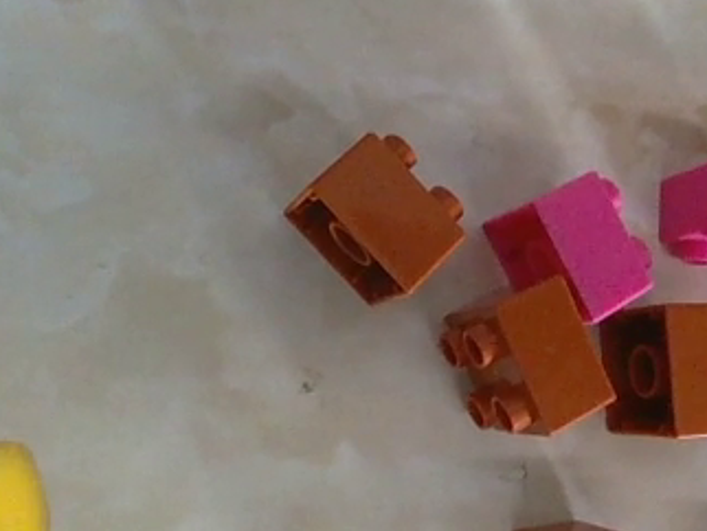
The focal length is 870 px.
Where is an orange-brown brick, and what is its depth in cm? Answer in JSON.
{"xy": [668, 356], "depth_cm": 20.4}
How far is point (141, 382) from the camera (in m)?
0.189
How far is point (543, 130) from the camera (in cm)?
24.0
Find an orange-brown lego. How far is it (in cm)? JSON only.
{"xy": [380, 227], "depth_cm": 18.4}
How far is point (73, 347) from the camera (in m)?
0.186
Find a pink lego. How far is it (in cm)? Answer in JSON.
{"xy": [571, 231], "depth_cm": 20.2}
